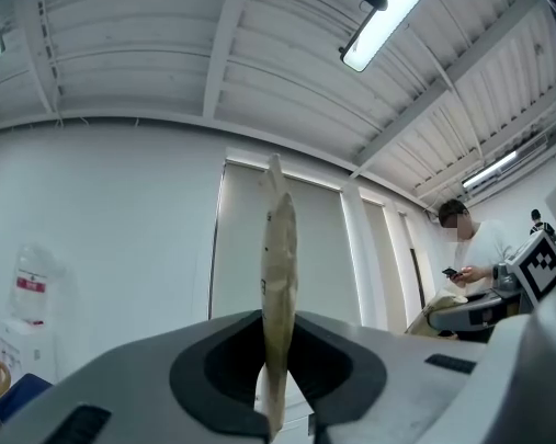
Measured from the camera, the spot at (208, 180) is 1.3 m away.
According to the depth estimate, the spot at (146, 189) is 1.1 m from the camera.
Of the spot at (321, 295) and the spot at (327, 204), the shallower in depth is the spot at (321, 295).
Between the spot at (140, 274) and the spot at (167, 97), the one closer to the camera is the spot at (140, 274).
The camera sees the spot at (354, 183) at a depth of 2.2 m.
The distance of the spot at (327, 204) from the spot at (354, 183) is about 0.6 m.
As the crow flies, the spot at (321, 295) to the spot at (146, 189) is 1.8 m.
